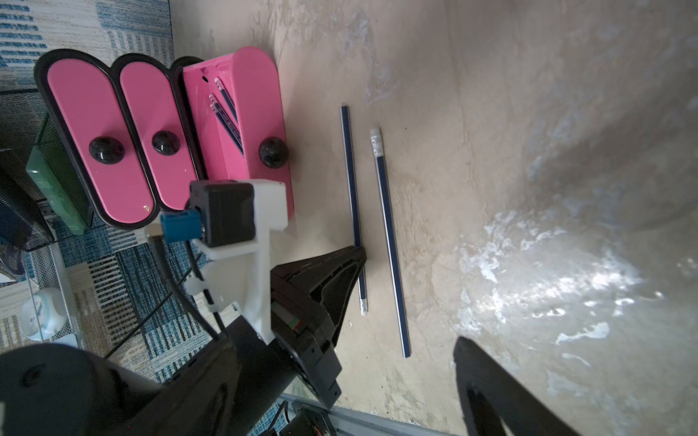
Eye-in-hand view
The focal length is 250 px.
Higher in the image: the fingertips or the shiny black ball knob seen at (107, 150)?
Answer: the shiny black ball knob seen at (107, 150)
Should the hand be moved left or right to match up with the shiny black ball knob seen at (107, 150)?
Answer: left
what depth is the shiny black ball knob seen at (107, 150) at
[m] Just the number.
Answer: 0.287
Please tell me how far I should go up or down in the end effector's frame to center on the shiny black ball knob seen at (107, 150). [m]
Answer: up by 0.024
